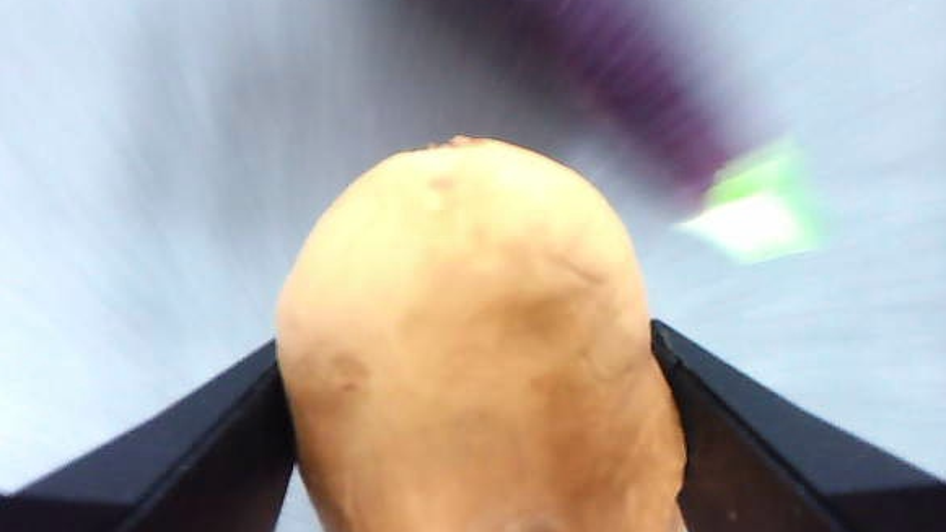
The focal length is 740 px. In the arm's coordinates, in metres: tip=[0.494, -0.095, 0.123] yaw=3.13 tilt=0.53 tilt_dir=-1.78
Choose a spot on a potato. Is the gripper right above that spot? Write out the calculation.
Potato: pixel (476, 360)
Where the gripper would land: (477, 347)
Gap right in the image ≈ -0.004 m
Gap up in the image ≈ 0.000 m
Image right, in the arm's axes = (cos(yaw), sin(yaw)) = (cos(3.13), sin(3.13)) = (-1.000, 0.012)
Image up, in the arm's axes = (-sin(yaw), cos(yaw)) = (-0.012, -1.000)
Move = gap right × image right + gap up × image up = -0.004 × (-1.000, 0.012) + 0.000 × (-0.012, -1.000) = (0.004, 0.000) m
Goal = tip + move = (0.494, -0.095) + (0.004, 0.000) = (0.498, -0.095) m
Distance to move = √(0.004² + 0.000²) = 0.004 m
Lined up (within 0.02 m)? 0.004 < 0.02, so yes
